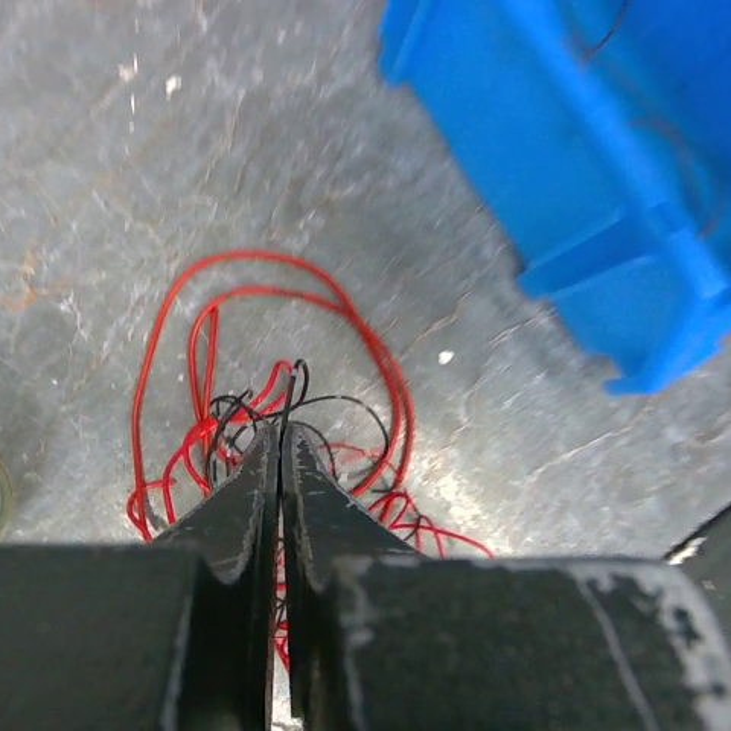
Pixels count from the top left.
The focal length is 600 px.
**If the goal is to move the gripper away from the blue bin at (x=617, y=156), is the correct sideways direction left or right?
A. left
B. right**
A

**Does the gripper undershoot the blue bin at (x=617, y=156) with its fingertips when it advances 0.2 m in its pointing direction?
A. Yes
B. No**
B

